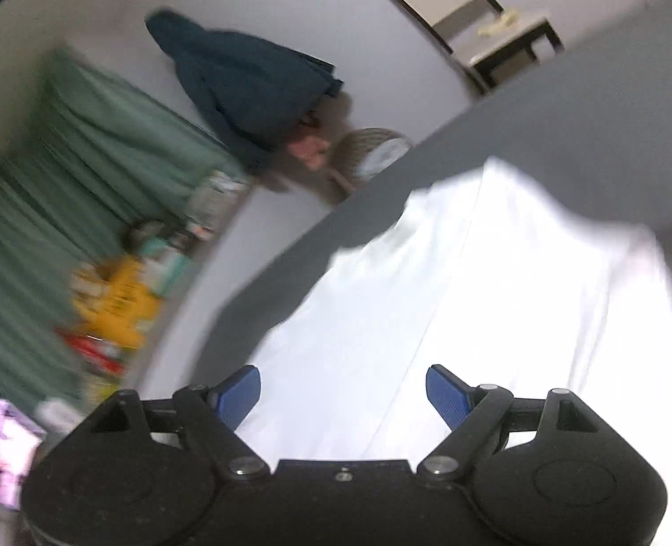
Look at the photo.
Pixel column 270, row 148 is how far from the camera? The range from the camera to pixel column 270, row 148 is 1.42 metres.
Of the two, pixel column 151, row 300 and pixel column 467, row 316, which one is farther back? Given pixel column 151, row 300 and pixel column 467, row 316, the farther one from the lens is pixel column 151, row 300.
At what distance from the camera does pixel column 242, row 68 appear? Pixel column 242, row 68 lies at roughly 1.17 metres from the camera.
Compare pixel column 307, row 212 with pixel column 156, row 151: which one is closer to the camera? Pixel column 307, row 212 and pixel column 156, row 151 differ in depth, and the closer of them is pixel column 156, row 151.
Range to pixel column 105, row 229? Relative to the camera, pixel column 105, row 229 sits at a depth of 1.35 metres.
